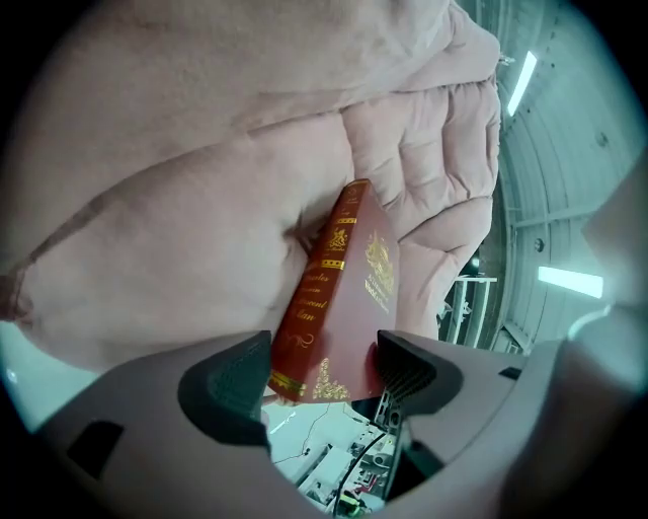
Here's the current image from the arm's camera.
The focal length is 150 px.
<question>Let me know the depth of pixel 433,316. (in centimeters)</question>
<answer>It's 28.1 centimeters away.</answer>
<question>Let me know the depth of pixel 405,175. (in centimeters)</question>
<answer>It's 32.0 centimeters away.</answer>
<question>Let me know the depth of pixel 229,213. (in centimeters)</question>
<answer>It's 6.7 centimeters away.</answer>
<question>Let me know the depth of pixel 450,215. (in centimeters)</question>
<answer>It's 36.9 centimeters away.</answer>
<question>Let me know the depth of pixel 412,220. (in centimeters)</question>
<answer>It's 36.5 centimeters away.</answer>
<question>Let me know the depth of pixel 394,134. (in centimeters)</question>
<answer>It's 23.4 centimeters away.</answer>
